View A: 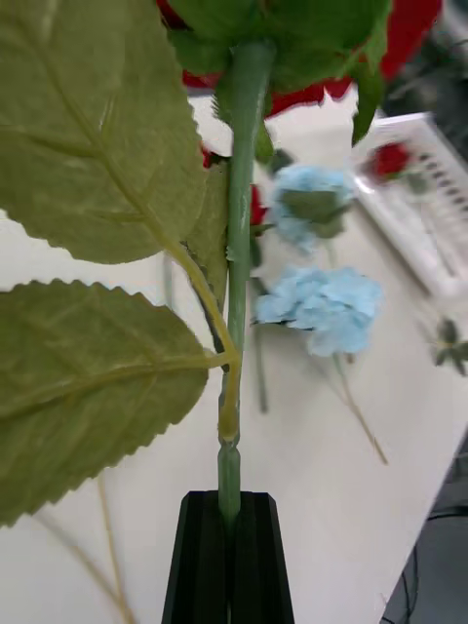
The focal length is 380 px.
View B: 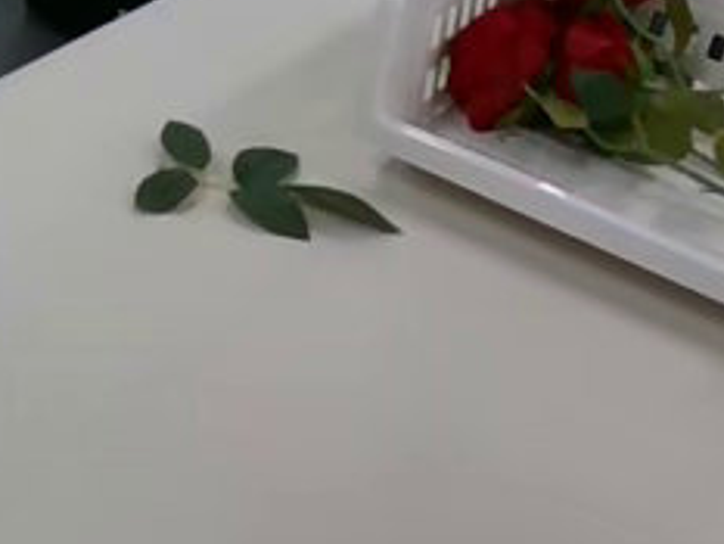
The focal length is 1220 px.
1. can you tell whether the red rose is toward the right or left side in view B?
right
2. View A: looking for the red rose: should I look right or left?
right
